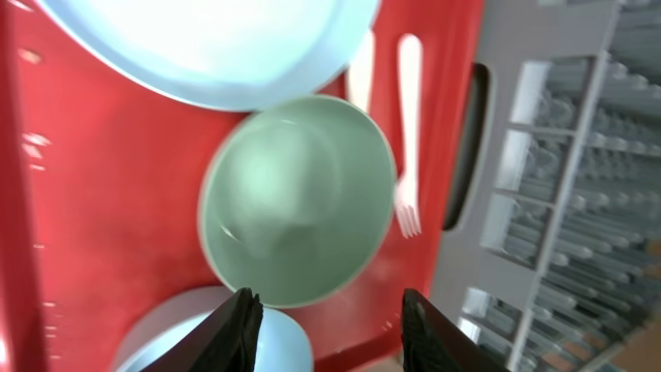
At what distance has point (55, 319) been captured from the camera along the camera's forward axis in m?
0.170

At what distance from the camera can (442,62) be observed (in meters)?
0.272

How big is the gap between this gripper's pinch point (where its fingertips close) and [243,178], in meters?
0.124

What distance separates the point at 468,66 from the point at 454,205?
0.120 m

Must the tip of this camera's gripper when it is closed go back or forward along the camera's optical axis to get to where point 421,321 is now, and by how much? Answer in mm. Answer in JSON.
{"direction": "back", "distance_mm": 23}

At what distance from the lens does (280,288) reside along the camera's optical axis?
0.200 m

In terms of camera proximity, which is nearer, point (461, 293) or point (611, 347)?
point (461, 293)

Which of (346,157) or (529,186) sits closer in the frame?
(346,157)

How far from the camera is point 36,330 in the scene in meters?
0.165

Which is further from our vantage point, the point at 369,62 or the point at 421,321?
the point at 369,62

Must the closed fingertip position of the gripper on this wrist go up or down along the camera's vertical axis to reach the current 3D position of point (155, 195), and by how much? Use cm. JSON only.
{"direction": "up", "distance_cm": 2.9}

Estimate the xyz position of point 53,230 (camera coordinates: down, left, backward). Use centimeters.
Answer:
(2.1, 13.4, -16.0)

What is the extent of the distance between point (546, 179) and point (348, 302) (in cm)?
18.1

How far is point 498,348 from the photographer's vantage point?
0.892ft

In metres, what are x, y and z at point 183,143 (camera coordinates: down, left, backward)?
(-0.024, 0.081, -0.183)

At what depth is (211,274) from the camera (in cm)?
21.0

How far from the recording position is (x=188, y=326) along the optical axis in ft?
0.547

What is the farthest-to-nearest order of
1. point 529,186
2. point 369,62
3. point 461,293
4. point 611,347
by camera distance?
1. point 611,347
2. point 461,293
3. point 529,186
4. point 369,62

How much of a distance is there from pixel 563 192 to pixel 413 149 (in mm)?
110

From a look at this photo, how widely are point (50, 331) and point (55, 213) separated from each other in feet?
0.207

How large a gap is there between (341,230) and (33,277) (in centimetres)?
16.6

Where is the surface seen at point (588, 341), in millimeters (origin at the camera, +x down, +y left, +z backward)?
(208, -345, -445)

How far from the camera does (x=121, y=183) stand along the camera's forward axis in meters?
0.171

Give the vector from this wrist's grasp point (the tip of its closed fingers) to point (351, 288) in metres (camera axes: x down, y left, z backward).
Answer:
(0.051, -0.018, -0.185)

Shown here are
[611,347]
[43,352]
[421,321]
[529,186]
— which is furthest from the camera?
[611,347]

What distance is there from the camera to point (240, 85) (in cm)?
18.7

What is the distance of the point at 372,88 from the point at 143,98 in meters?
0.147
